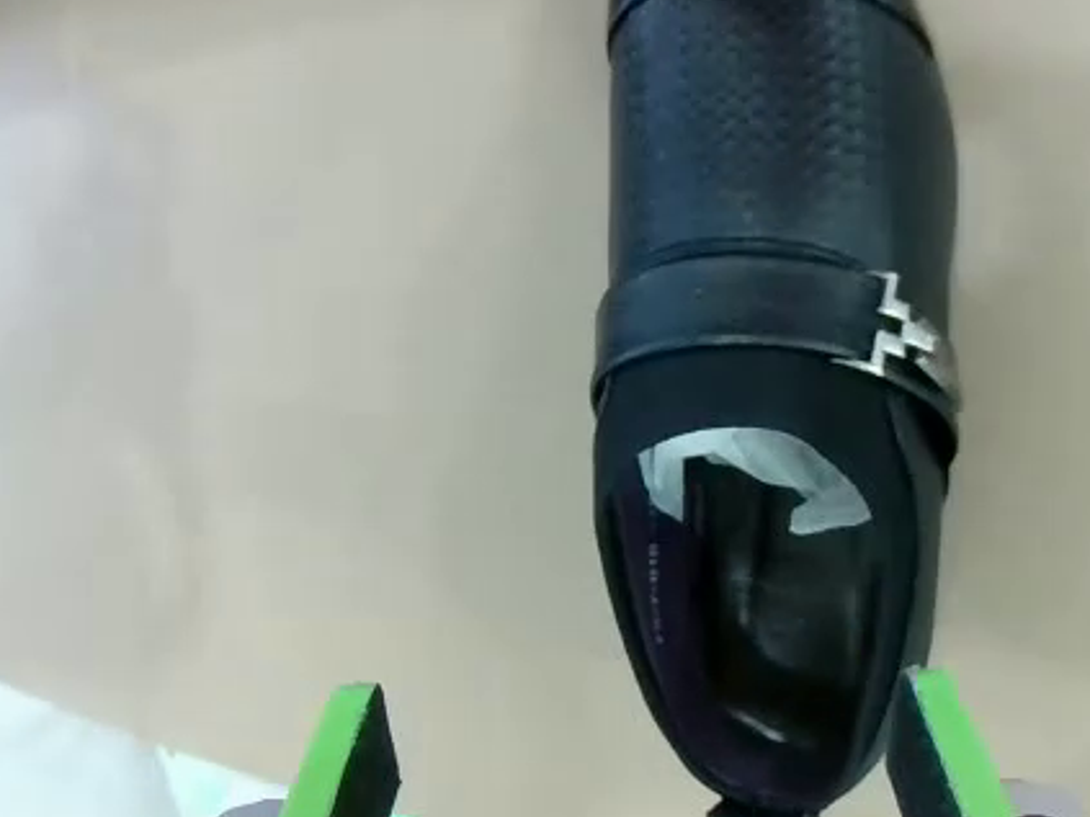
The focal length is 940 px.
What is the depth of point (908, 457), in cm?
19.5
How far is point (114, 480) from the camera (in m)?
0.39
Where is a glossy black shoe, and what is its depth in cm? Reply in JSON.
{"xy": [774, 367], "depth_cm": 18.6}
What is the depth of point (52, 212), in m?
0.36
